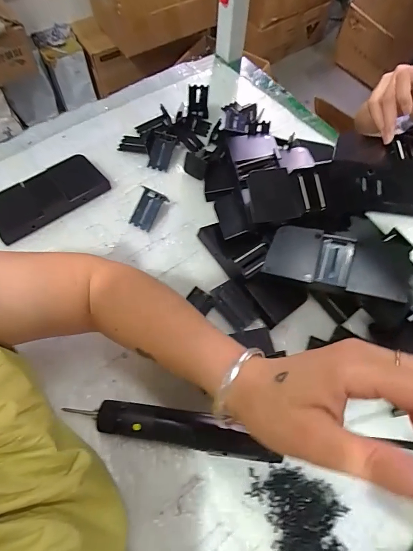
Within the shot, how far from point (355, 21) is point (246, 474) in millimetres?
2056

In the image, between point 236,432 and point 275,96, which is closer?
point 236,432

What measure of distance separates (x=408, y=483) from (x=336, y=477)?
26.1 cm

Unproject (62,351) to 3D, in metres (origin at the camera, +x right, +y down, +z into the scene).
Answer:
(-0.173, 0.090, 0.418)

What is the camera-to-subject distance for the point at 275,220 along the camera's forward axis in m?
0.435

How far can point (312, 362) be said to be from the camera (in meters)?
0.194

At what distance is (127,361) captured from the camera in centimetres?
42.1

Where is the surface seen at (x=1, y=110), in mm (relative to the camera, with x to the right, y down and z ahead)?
(-818, -658, 1396)

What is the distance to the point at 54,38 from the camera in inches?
57.63

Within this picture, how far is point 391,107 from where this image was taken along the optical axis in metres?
0.398

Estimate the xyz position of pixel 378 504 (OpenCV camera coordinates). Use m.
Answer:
(0.178, 0.237, 0.361)

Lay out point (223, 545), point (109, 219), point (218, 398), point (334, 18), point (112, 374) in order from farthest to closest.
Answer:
point (334, 18) → point (109, 219) → point (112, 374) → point (223, 545) → point (218, 398)

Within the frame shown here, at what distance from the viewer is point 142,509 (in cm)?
35.5

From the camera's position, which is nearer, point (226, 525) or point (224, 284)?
point (226, 525)

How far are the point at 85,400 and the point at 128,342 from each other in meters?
0.142

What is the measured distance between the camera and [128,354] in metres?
0.424

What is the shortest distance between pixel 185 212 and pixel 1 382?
341 mm

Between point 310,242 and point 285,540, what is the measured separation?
325 mm

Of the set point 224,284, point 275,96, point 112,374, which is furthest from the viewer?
point 275,96

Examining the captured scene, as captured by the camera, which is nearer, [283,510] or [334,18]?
[283,510]

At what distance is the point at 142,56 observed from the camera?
1541 millimetres

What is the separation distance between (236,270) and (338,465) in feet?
1.022

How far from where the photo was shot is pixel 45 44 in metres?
1.438
